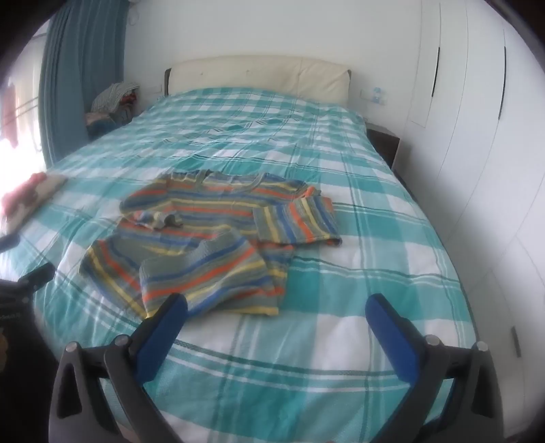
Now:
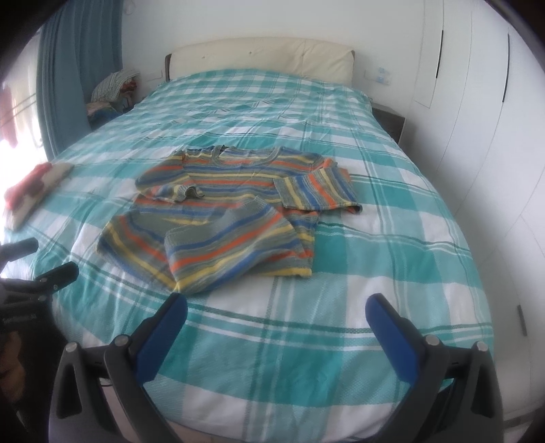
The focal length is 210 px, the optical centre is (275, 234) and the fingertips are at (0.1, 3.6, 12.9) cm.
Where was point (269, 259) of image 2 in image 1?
[236, 296]
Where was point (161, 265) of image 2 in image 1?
[135, 294]
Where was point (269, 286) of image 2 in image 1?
[236, 323]
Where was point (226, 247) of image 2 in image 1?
[197, 281]
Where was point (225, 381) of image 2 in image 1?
[189, 410]
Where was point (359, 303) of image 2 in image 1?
[328, 343]
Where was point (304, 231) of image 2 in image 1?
[276, 267]
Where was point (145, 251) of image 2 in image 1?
[123, 278]
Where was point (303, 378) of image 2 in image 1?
[264, 414]
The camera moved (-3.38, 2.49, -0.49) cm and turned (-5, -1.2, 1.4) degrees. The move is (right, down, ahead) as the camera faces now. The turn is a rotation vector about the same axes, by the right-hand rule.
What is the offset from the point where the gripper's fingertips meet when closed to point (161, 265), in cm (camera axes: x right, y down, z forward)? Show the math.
Same point in image 1: (135, 294)
Lens distortion: too large to triangulate
Estimated depth ≈ 25.2 cm
Right of the camera ≈ -15.3 cm
Down from the camera ≈ 4.3 cm
Offset = (right, down, depth) - fingertips = (-15.3, 4.3, 25.2) - (0.1, 3.6, 12.9) = (-15.4, 0.7, 12.3) cm
Would closing now pinch that exact spot? no
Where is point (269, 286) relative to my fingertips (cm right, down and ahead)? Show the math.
Same point in image 1: (236, 323)
Lens distortion: too large to triangulate
Estimated depth ≈ 25.2 cm
Right of the camera ≈ -0.6 cm
Down from the camera ≈ 6.4 cm
Offset = (right, down, depth) - fingertips = (-0.6, 6.4, 25.2) - (0.1, 3.6, 12.9) = (-0.7, 2.8, 12.3) cm
Would closing now pinch that exact spot? no
